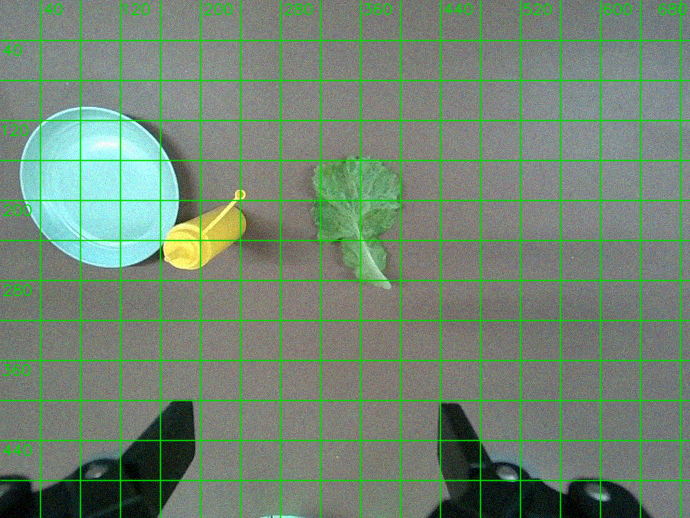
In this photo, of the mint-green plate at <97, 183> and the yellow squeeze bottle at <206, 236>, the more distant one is the mint-green plate.
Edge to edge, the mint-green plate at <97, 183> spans 199 mm.
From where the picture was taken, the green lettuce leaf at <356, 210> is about 518 mm away.
